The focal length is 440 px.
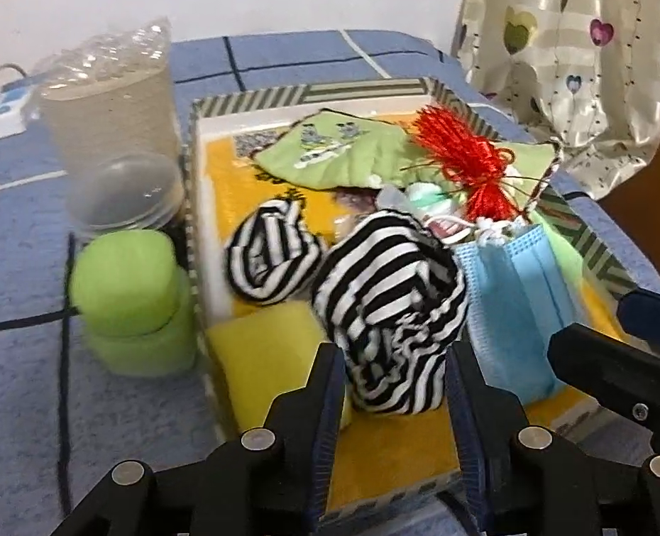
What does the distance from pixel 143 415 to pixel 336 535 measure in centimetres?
10.4

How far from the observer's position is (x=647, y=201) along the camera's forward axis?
80.7cm

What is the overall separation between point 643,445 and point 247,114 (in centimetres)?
37.5

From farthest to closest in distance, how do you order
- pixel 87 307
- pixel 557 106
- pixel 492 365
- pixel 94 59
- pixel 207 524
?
pixel 557 106 → pixel 94 59 → pixel 492 365 → pixel 87 307 → pixel 207 524

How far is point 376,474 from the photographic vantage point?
0.566ft

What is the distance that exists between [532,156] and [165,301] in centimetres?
23.4

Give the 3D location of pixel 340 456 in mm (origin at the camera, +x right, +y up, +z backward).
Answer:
(3, -82, -179)

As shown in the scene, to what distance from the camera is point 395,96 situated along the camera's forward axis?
384 mm

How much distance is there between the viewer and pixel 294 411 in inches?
3.67

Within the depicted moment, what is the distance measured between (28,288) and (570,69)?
0.776 metres

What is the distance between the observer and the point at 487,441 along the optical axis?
7.8 cm

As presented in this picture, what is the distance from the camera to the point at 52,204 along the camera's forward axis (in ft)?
0.957

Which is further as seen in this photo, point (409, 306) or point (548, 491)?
point (409, 306)

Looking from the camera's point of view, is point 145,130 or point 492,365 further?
point 145,130

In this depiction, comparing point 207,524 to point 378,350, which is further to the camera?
point 378,350

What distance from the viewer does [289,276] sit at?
0.703ft

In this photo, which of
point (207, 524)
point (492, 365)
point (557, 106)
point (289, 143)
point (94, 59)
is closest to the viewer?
point (207, 524)

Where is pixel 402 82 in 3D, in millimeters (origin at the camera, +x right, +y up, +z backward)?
(64, 173, -380)

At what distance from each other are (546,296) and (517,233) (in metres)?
0.031

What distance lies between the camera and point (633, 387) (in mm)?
90

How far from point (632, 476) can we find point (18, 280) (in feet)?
1.054

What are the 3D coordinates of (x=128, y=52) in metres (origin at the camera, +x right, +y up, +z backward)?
(-0.123, 0.123, -0.216)

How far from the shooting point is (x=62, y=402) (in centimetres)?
18.7
